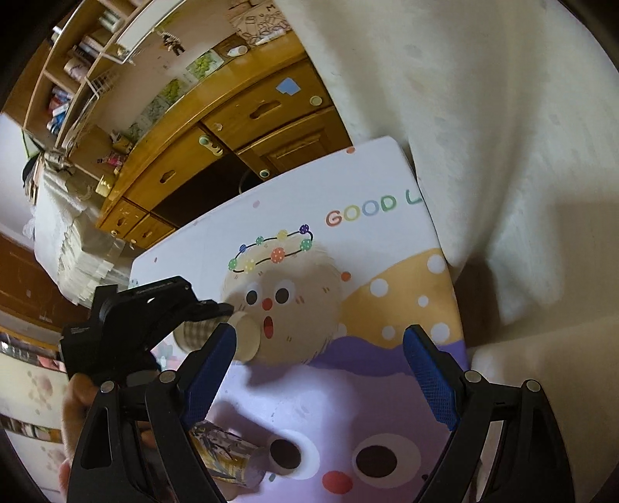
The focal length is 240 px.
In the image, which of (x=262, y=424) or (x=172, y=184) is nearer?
(x=262, y=424)

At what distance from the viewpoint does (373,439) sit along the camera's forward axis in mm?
195

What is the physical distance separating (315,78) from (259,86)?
0.176 metres

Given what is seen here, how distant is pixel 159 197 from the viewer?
0.911 meters

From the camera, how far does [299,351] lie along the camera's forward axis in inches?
10.36

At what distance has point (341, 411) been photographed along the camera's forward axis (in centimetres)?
21.9

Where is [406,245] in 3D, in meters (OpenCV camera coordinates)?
(0.101, -0.022, 0.248)

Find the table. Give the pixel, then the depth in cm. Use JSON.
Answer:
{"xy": [387, 387], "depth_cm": 21.1}

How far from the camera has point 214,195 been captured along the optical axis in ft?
3.501

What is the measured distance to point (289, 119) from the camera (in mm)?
702

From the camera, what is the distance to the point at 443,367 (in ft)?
0.261

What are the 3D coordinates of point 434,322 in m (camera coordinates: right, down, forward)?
(0.120, 0.058, 0.212)

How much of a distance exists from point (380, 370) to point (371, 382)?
16 millimetres

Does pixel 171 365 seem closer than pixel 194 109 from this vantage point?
Yes

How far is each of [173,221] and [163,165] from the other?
443mm

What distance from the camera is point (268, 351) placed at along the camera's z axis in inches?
11.02

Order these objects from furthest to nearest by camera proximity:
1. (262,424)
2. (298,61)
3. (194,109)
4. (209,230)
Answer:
1. (194,109)
2. (298,61)
3. (209,230)
4. (262,424)

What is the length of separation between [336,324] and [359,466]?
0.562 ft
